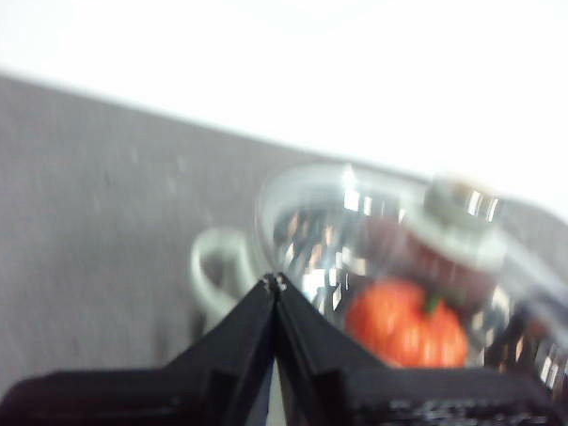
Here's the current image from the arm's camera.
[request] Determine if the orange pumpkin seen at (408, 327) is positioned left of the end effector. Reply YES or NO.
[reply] NO
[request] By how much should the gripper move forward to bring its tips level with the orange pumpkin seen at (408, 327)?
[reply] about 0.115 m
